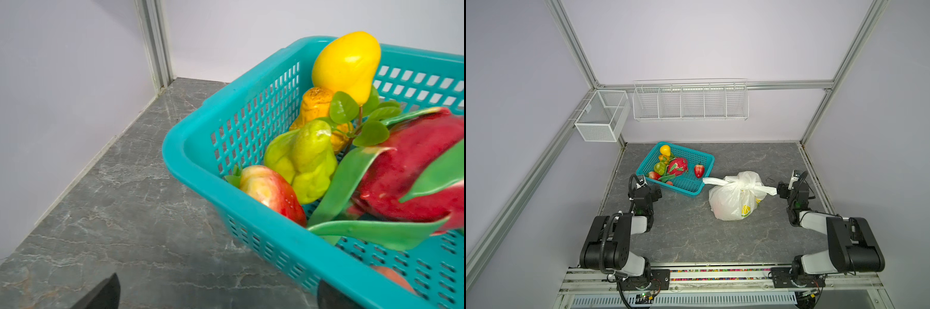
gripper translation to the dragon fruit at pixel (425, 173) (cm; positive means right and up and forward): [13.8, 3.1, 5.3]
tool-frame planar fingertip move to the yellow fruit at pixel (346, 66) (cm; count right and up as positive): [11.3, 8.9]
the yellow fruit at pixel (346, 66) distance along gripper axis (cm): 12.5
